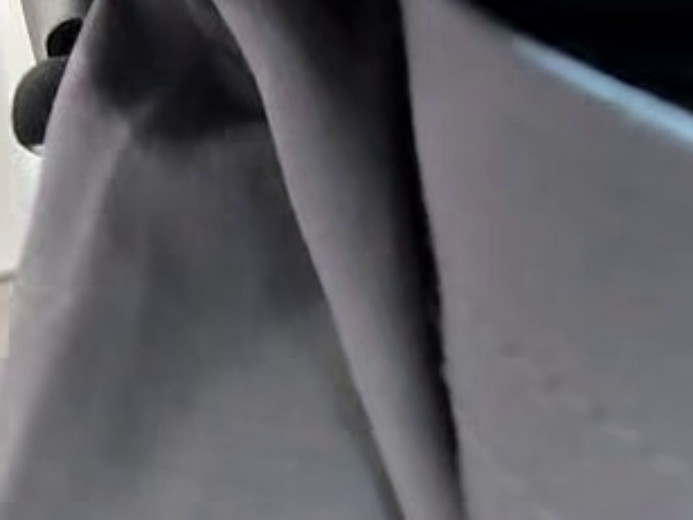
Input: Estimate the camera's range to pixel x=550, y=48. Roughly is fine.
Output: 0.06 m
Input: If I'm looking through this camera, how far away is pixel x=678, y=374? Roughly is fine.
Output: 0.06 m
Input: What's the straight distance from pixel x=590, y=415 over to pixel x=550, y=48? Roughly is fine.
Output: 0.03 m
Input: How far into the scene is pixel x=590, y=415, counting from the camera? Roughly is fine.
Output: 0.06 m
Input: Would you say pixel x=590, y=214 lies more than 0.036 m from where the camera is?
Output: yes
